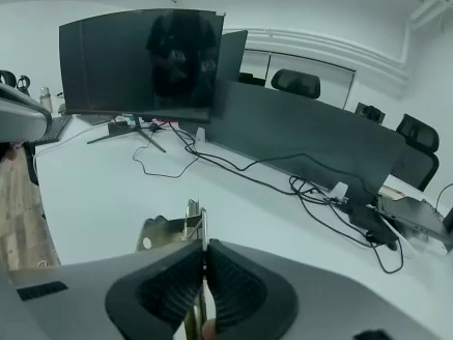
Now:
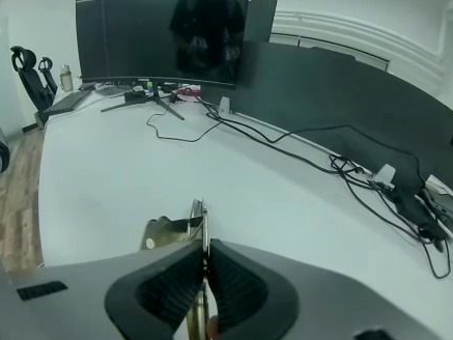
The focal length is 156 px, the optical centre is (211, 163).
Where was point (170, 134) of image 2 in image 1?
[155, 170]
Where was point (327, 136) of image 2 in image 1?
[287, 163]
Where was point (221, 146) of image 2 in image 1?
[199, 178]
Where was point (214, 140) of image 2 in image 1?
[193, 172]
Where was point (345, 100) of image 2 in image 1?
[302, 132]
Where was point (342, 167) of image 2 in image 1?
[300, 189]
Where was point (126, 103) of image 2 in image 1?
[111, 134]
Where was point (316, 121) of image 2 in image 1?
[279, 150]
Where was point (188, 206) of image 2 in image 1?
hidden
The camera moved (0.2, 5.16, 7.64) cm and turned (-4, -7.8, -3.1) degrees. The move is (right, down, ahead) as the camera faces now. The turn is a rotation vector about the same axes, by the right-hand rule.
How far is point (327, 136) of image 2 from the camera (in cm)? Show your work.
In image 1: (287, 163)
Lens distortion: too large to triangulate
Depth by eye ≈ 37.0 cm
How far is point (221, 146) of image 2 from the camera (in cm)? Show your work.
In image 1: (199, 178)
Lens distortion: small
Without the rotation = (199, 178) rotated by (4, 7.8, 3.1) degrees = (220, 167)
Disparity in y = 167 - 146 = 21 px
Pixels from centre = 167 - 163 = 4 px
Depth = (focal length · move down - pixels from centre · move ahead) / disparity = (156 · 5.16 - 4 · 7.64) / 21 = (804.96 - 30.56) / 21 = 774.4 / 21 = 36.9 cm
